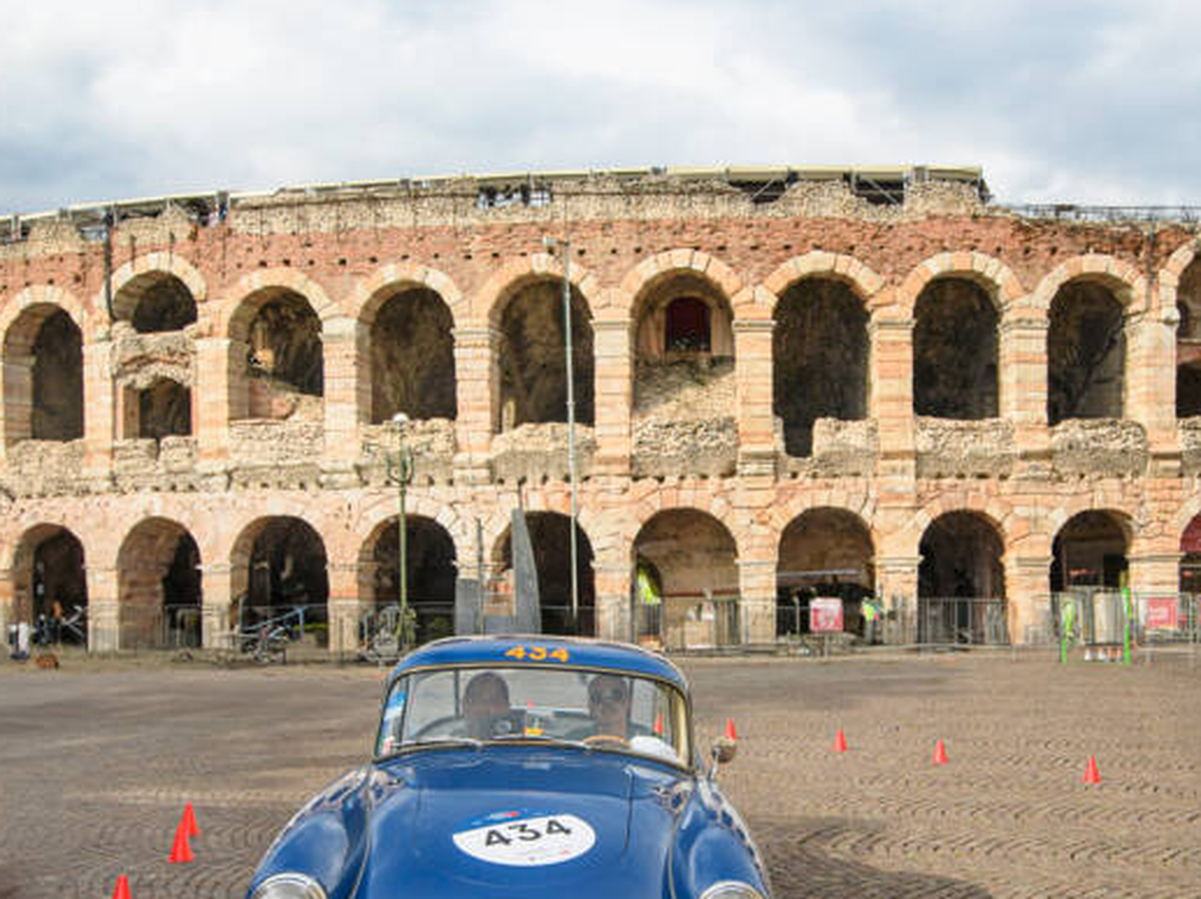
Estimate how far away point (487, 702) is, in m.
5.668
